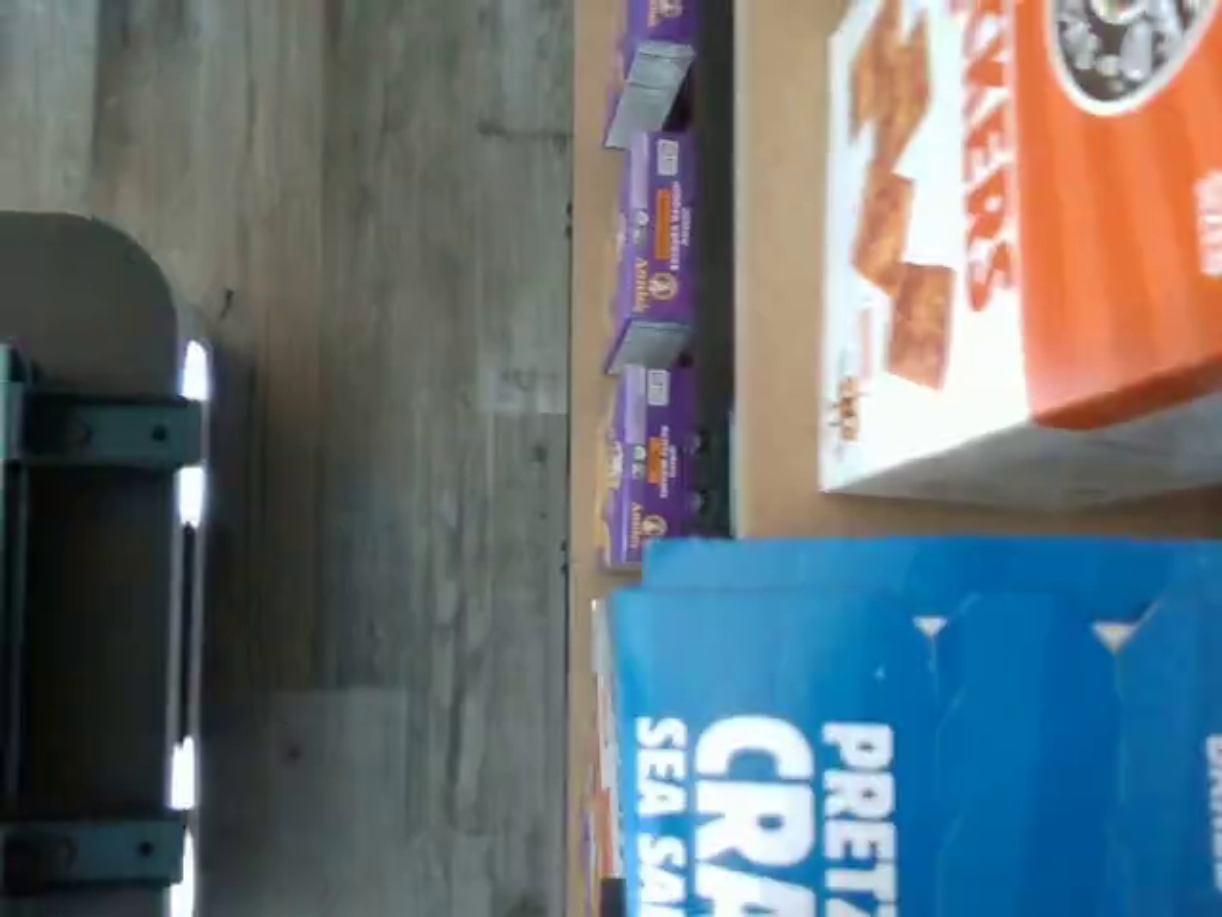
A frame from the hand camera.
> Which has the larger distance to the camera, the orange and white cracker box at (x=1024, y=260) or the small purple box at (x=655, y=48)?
The small purple box.
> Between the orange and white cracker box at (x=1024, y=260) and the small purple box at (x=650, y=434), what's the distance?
58.3 centimeters.
